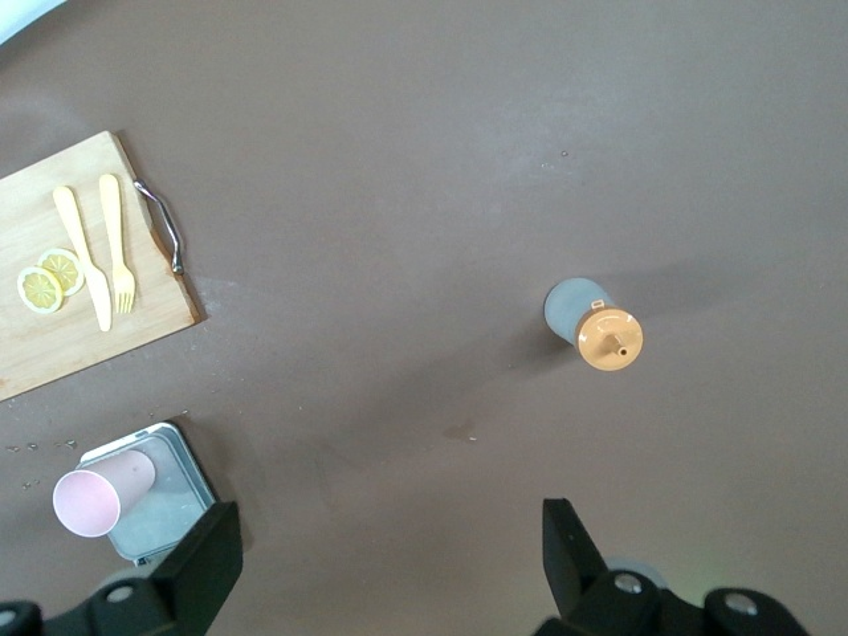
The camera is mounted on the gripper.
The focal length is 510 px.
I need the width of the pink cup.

6.5 centimeters

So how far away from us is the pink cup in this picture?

55.2 centimeters

